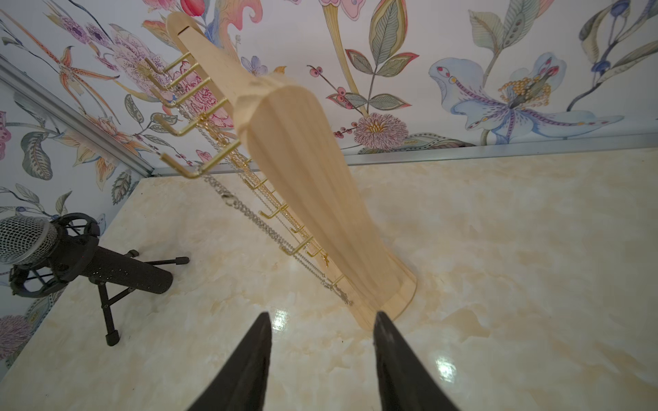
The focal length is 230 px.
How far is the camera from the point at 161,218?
0.547m

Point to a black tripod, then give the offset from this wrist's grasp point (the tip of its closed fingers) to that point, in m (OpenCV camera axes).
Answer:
(106, 308), offset (-0.366, 0.127, 0.295)

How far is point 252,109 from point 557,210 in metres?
0.363

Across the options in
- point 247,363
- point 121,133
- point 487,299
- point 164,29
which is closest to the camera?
point 247,363

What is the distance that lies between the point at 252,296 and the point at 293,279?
7.1 cm

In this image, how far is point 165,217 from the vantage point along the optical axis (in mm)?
543

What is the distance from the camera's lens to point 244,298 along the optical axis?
0.357 metres

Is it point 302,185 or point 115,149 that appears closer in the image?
point 302,185

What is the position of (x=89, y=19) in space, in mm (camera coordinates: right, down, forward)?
(-356, -254, 351)

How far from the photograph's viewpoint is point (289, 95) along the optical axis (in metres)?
0.061

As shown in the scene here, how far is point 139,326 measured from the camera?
15.93 inches

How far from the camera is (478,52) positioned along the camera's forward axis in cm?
26.3

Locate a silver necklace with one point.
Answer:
(256, 220)

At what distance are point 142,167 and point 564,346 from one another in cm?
94.4

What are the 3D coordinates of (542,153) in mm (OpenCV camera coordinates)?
(307, -57, 319)

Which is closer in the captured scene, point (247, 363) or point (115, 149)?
point (247, 363)

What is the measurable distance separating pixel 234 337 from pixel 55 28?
0.554 meters

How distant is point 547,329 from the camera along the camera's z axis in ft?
0.729

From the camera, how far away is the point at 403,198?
34.5 centimetres
